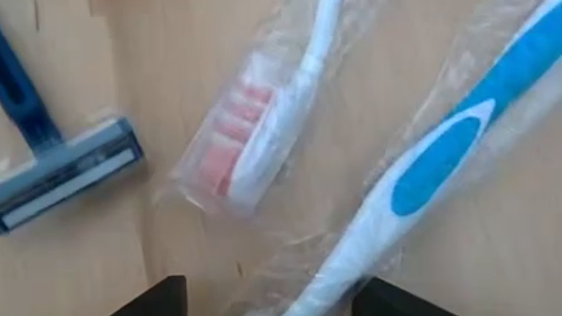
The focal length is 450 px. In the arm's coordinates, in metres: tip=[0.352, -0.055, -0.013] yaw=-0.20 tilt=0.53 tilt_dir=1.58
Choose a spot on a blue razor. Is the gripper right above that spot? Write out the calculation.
Blue razor: at (32, 144)
Spot straight below the gripper: (275, 300)
Error right in the image ≈ -0.060 m
Error up in the image ≈ 0.040 m
Image right, in the arm's axes = (cos(yaw), sin(yaw)) = (cos(-0.20), sin(-0.20)) = (0.980, -0.199)
Image up, in the arm's axes = (-sin(yaw), cos(yaw)) = (0.199, 0.980)
Move = error right × image right + error up × image up = -0.060 × (0.980, -0.199) + 0.040 × (0.199, 0.980) = (-0.051, 0.051) m
New position = tip + move = (0.352, -0.055) + (-0.051, 0.051) = (0.301, -0.004) m
Length of the move = √((-0.051)² + 0.051²) = 0.072 m
Lined up (within 0.02 m)? 0.072 ≥ 0.02, so no
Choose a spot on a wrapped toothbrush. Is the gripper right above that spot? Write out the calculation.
Wrapped toothbrush: at (395, 232)
Spot straight below the gripper: (275, 300)
Error right in the image ≈ 0.028 m
Error up in the image ≈ 0.015 m
Image right, in the arm's axes = (cos(yaw), sin(yaw)) = (cos(-0.20), sin(-0.20)) = (0.980, -0.199)
Image up, in the arm's axes = (-sin(yaw), cos(yaw)) = (0.199, 0.980)
Move = error right × image right + error up × image up = 0.028 × (0.980, -0.199) + 0.015 × (0.199, 0.980) = (0.030, 0.009) m
New position = tip + move = (0.352, -0.055) + (0.030, 0.009) = (0.382, -0.046) m
Length of the move = √(0.030² + 0.009²) = 0.031 m
Lined up (within 0.02 m)? 0.031 ≥ 0.02, so no
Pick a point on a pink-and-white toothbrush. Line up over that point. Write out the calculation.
Pink-and-white toothbrush: at (271, 108)
Spot straight below the gripper: (275, 300)
Error right in the image ≈ 0.001 m
Error up in the image ≈ 0.046 m
Image right, in the arm's axes = (cos(yaw), sin(yaw)) = (cos(-0.20), sin(-0.20)) = (0.980, -0.199)
Image up, in the arm's axes = (-sin(yaw), cos(yaw)) = (0.199, 0.980)
Move = error right × image right + error up × image up = 0.001 × (0.980, -0.199) + 0.046 × (0.199, 0.980) = (0.010, 0.045) m
New position = tip + move = (0.352, -0.055) + (0.010, 0.045) = (0.362, -0.010) m
Length of the move = √(0.010² + 0.045²) = 0.046 m
Lined up before moving (within 0.02 m)? 0.046 ≥ 0.02, so no
